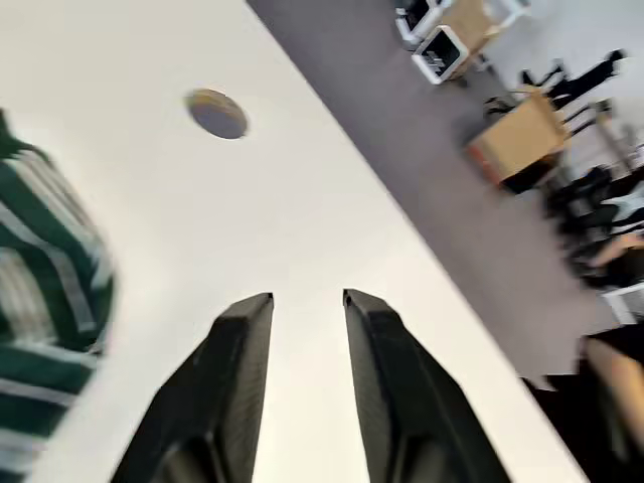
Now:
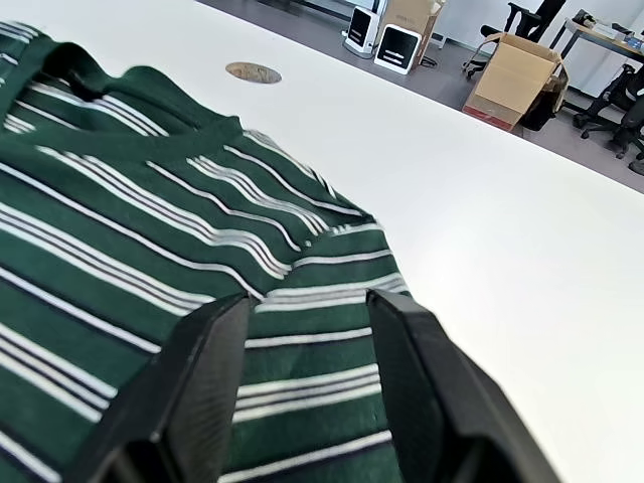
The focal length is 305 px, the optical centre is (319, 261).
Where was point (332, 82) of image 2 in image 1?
[313, 139]
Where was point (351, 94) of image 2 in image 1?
[325, 162]
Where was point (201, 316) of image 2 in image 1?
on the gripper
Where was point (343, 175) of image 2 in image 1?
[263, 272]
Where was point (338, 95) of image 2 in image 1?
[311, 159]
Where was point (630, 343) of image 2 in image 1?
out of view
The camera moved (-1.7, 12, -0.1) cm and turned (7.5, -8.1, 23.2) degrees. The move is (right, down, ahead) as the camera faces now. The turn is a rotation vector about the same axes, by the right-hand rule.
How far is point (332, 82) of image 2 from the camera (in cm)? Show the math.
Match in image 1: (313, 139)
Lens distortion: small
With the camera's turn undone = (313, 139) rotated by (-7.5, 8.1, -23.2) degrees = (317, 186)
Disparity in y = 186 − 82 = 104 px
Pixels from centre = 186 − 261 = -75 px
Depth = (focal length × move down − pixels from centre × move ahead) / disparity = (305 × 12 − (-75) × (-0.1)) / 104 = (3660 − 7.5) / 104 = 3652.5 / 104 = 35.1 cm
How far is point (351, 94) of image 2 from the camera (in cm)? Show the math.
Match in image 1: (325, 162)
Lens distortion: small
With the camera's turn undone = (325, 162) rotated by (-7.5, 8.1, -23.2) degrees = (336, 200)
Disparity in y = 200 − 94 = 106 px
Pixels from centre = 200 − 261 = -61 px
Depth = (focal length × move down − pixels from centre × move ahead) / disparity = (305 × 12 − (-61) × (-0.1)) / 106 = (3660 − 6.1) / 106 = 3653.9 / 106 = 34.5 cm
